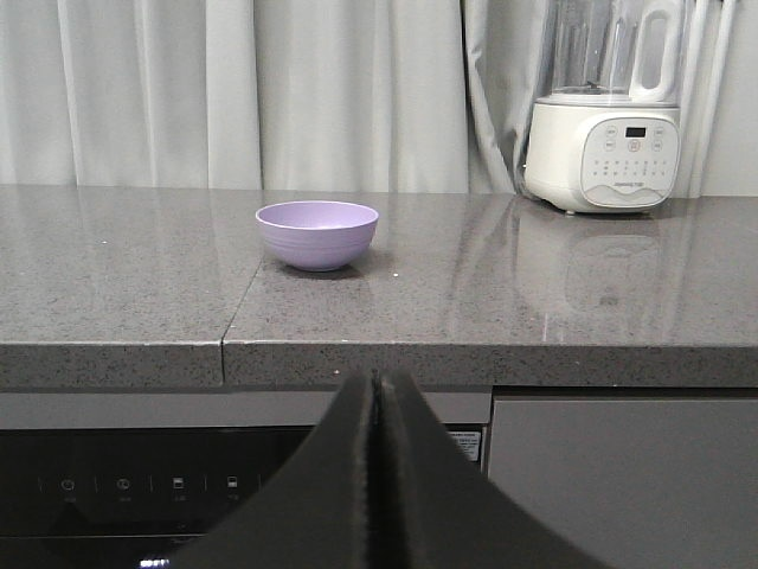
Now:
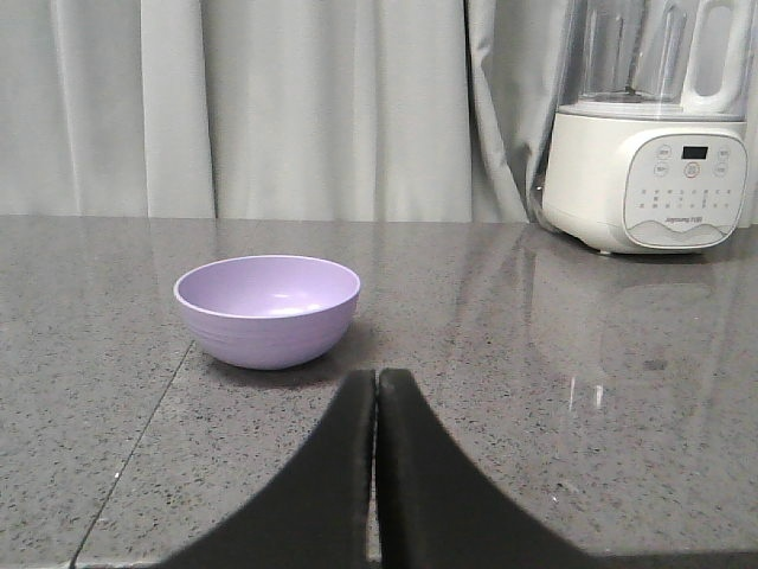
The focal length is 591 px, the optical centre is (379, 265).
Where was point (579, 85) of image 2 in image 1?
[553, 82]
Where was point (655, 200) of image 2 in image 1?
[605, 169]
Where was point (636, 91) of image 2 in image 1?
[596, 85]
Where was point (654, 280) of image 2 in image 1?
[603, 229]
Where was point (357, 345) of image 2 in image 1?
[375, 261]
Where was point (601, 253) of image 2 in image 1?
[567, 213]
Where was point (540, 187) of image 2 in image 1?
[525, 165]
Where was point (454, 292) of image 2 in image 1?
[448, 235]
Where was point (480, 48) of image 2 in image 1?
[474, 51]
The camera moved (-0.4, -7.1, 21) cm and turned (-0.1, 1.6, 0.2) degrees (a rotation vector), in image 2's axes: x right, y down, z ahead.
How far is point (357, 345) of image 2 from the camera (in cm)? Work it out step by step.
Match in image 1: (375, 261)
Lens distortion: small
Without the rotation = (375, 261) rotated by (0.1, -1.6, -0.2) degrees = (358, 260)
Parallax in y = 260 − 345 = -85 px
Pixels from centre = 260 − 265 = -5 px
Depth = (focal length × move down − pixels from centre × move ahead) / parallax = (591 × (-7.1) − (-5) × 21) / (-85) = (-4196.1 − (-105)) / (-85) = -4091.1 / (-85) = 48.1 cm
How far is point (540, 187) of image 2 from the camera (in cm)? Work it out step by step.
Match in image 1: (525, 165)
Lens distortion: small
Without the rotation = (525, 165) rotated by (0.1, -1.6, -0.2) degrees = (507, 164)
Parallax in x = 507 − 540 = -33 px
Pixels from centre = 507 − 379 = 128 px
Depth = (focal length × move right − pixels from centre × move ahead) / parallax = (591 × (-0.4) − 128 × 21) / (-33) = (-236.4 − 2688) / (-33) = -2924.4 / (-33) = 88.6 cm
